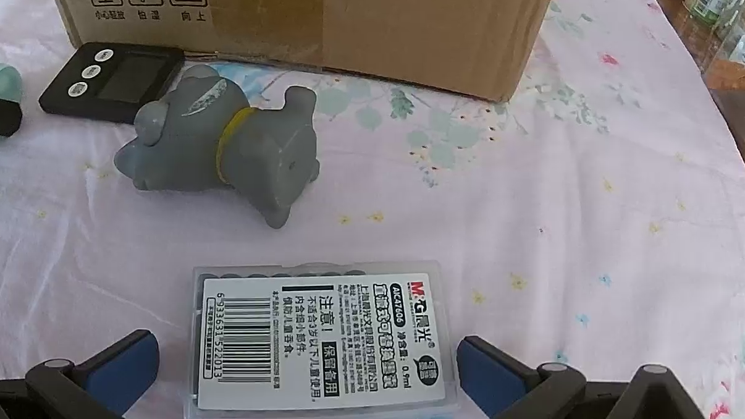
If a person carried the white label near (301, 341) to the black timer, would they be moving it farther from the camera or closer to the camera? farther
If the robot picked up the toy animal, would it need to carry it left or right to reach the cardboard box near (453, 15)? right
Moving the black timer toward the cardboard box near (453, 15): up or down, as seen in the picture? up
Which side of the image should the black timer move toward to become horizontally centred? right
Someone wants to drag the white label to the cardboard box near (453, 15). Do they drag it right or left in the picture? right
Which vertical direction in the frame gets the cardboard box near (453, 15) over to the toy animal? down
